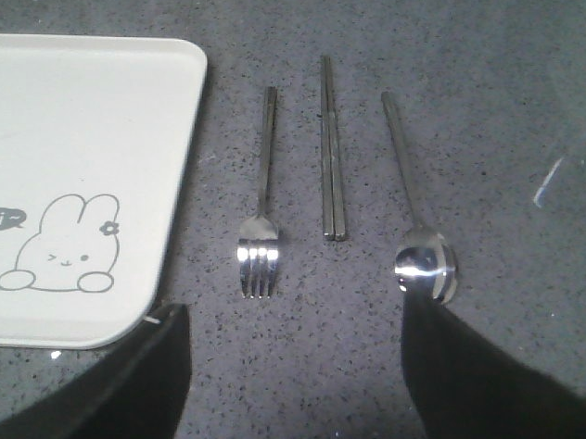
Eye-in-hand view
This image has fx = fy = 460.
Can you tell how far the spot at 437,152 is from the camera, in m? 0.329 m
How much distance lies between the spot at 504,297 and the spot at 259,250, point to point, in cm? 14.5 cm
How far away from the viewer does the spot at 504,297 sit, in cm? 26.7 cm
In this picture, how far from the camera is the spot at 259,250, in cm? 27.7 cm
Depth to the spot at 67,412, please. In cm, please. 7.0 cm
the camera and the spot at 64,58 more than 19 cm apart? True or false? true
